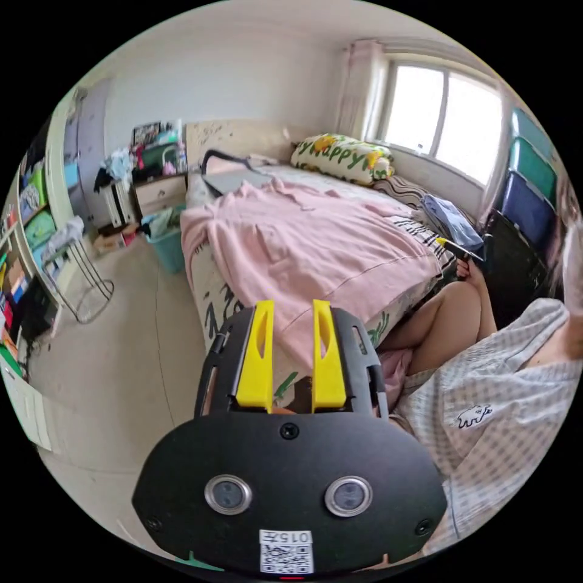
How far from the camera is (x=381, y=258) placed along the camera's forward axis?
36.5 cm

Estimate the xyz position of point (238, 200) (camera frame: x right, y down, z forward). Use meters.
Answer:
(-0.203, -0.358, 0.555)

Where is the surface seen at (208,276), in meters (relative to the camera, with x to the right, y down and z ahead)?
(-0.160, -0.038, 0.297)

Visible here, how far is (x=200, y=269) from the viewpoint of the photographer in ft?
1.064

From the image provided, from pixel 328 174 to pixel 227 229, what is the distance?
1701mm

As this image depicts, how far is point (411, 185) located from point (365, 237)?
1480 millimetres

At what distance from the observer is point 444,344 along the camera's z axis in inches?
15.23

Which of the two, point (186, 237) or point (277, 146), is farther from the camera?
point (277, 146)

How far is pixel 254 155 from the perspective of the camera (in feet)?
4.756

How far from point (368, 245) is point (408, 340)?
0.394 m

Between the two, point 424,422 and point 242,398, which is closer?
point 242,398

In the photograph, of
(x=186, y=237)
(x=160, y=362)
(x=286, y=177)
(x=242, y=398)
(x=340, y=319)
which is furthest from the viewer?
(x=286, y=177)

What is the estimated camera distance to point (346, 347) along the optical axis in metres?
0.083

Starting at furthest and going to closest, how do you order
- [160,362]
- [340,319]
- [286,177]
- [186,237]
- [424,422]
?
[286,177] > [160,362] > [186,237] > [424,422] > [340,319]

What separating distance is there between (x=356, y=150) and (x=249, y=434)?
6.348ft

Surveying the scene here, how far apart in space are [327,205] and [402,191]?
48.94 inches

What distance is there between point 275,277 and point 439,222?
105.0cm

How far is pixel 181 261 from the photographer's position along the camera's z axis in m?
0.929

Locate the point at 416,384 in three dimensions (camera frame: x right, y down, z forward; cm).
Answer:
(37.0, 26.1, 39.7)

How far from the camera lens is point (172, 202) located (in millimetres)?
1281

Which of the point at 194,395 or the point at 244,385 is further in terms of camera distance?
the point at 194,395

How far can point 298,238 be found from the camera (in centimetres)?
36.0

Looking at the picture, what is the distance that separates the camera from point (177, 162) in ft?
3.795
